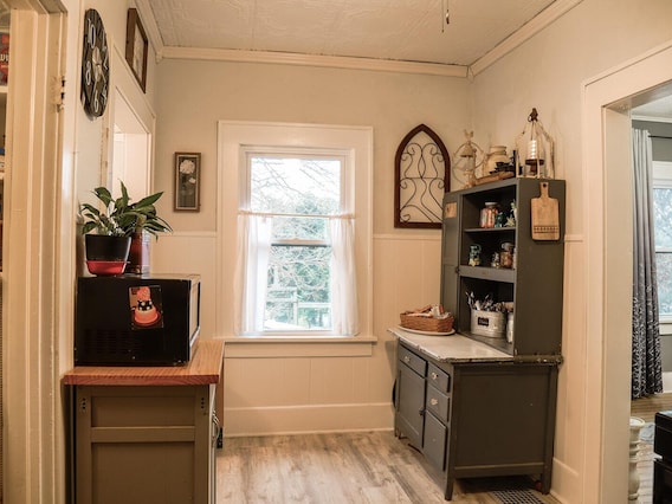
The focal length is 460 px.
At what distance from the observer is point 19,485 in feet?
4.68

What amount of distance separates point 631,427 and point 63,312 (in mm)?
2678

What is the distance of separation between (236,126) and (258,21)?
711 mm

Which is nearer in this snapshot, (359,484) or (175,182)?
(359,484)

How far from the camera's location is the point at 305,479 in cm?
268

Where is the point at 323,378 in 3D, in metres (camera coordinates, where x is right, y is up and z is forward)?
(-0.09, -0.91, 3.37)

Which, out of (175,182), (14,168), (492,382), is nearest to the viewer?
(14,168)

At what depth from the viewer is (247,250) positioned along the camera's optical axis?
3.23 meters

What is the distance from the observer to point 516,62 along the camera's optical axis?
3031 mm

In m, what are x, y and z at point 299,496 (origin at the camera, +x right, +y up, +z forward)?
(-0.20, -1.31, 2.49)

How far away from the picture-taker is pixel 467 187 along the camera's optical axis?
10.5 ft

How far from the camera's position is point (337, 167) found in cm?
346

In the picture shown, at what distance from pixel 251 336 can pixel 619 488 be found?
2.28m

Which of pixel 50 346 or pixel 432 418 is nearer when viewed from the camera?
pixel 50 346

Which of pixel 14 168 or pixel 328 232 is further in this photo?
pixel 328 232

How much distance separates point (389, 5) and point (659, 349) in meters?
4.04

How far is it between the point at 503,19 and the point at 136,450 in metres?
2.96

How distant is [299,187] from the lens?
3.41 meters

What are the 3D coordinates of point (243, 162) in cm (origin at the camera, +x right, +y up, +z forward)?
(-67, 65, 334)

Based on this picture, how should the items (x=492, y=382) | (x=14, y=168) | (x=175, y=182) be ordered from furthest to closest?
1. (x=175, y=182)
2. (x=492, y=382)
3. (x=14, y=168)

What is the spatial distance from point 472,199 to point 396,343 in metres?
1.17

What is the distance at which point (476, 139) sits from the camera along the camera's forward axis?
11.6 feet

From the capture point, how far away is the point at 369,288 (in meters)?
3.39
